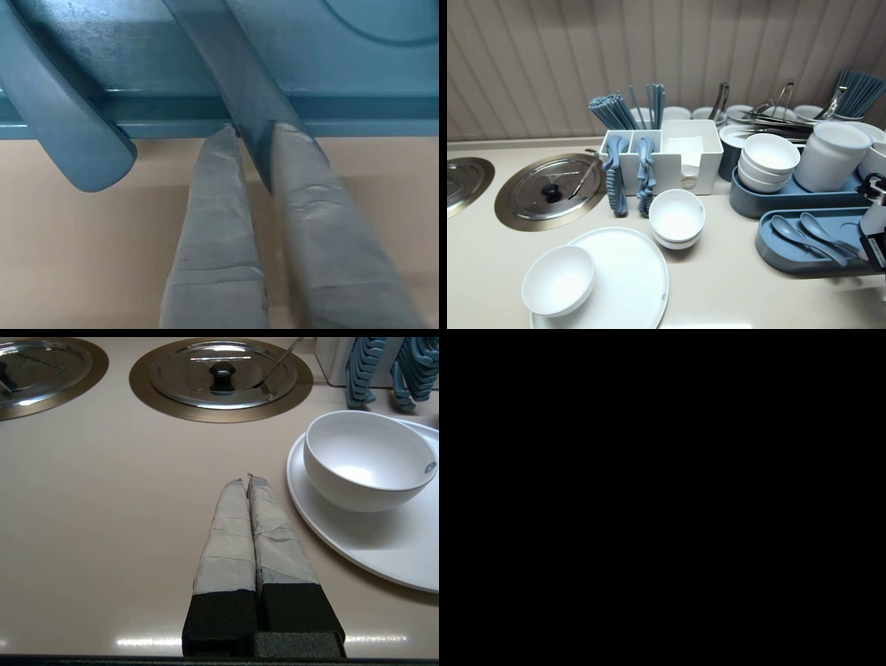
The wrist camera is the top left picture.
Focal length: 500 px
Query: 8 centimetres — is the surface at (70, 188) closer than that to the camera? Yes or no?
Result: no
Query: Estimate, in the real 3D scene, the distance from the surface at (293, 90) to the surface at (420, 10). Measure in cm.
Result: about 4.9 centimetres
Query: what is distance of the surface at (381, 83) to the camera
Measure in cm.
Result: about 16.7 centimetres
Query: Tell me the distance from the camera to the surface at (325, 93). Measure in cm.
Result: about 16.6 centimetres
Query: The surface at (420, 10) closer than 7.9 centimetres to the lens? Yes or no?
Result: no
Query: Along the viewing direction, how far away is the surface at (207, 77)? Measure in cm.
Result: about 16.0 centimetres
